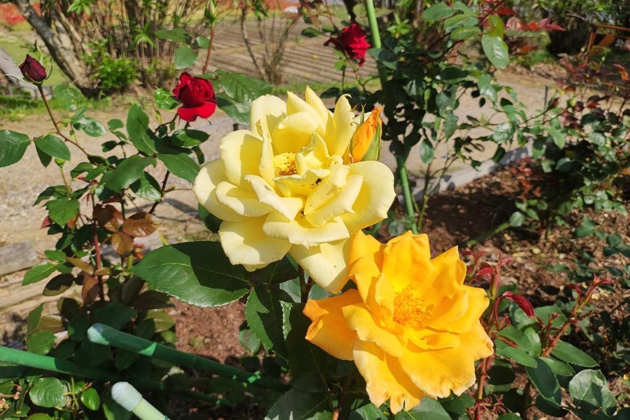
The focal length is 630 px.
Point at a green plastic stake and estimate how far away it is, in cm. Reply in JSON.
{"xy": [175, 356], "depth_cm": 48.7}
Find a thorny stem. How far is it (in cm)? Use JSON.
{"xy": [98, 252], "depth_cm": 66.4}
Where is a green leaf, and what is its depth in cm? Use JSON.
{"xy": [193, 273], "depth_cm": 41.6}
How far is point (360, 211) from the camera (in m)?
0.365
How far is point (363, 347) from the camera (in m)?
0.357
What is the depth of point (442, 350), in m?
0.367
